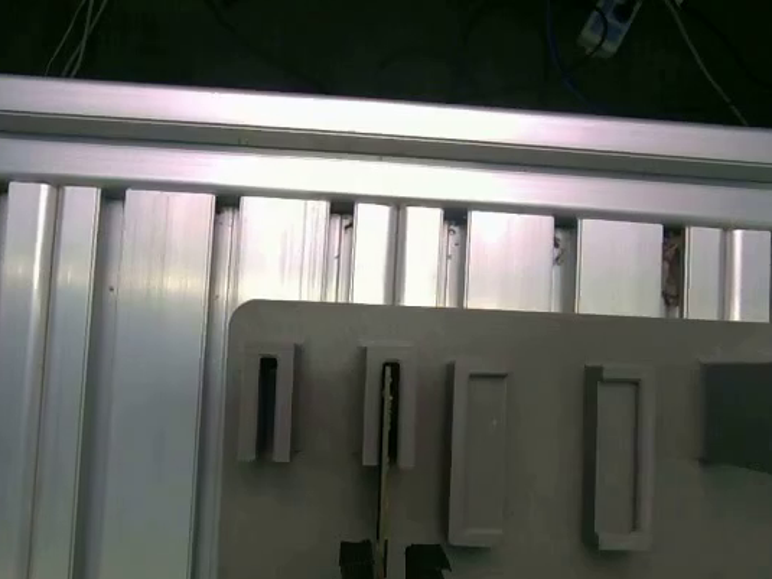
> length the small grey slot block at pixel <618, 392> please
5.8 cm
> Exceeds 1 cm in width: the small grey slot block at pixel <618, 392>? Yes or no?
yes
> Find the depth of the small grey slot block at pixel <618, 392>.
18.4 cm
